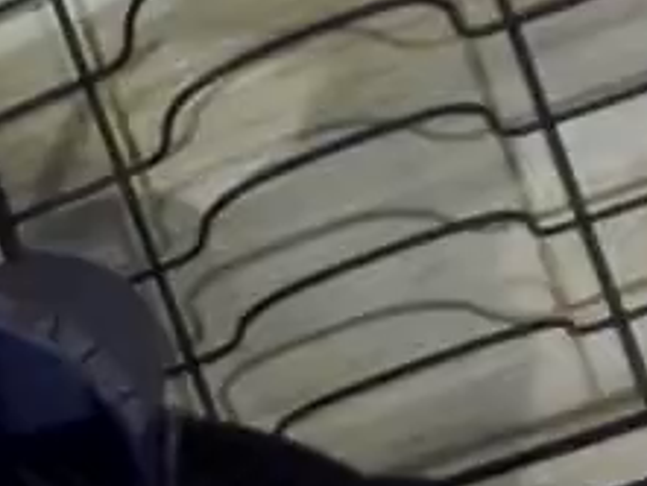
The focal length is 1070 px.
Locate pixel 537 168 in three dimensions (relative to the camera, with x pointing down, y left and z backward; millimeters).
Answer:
(-20, -58, -314)

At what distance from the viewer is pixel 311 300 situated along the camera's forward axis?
310mm

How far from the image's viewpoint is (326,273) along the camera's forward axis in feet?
1.014

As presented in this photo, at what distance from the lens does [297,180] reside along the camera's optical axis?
31.0cm

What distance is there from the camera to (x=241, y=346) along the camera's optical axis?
0.308 meters

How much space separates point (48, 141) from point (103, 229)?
3.0 centimetres

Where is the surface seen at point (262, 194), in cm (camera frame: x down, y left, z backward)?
(-1.4, 1.8, -30.9)

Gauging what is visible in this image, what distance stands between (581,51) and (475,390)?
0.098 meters

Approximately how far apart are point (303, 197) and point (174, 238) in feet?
0.126

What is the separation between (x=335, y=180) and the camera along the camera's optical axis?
0.311 m

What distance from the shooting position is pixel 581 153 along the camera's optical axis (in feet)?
1.035

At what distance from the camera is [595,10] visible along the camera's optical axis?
1.038 feet

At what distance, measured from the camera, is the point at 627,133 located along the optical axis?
1.037 feet

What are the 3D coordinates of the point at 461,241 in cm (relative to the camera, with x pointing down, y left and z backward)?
(0.0, -3.7, -31.3)

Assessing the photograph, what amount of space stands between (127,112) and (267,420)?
0.320 ft

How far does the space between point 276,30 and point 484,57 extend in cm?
5.8

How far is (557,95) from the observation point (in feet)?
1.034

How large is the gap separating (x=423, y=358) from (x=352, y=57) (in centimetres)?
8.7
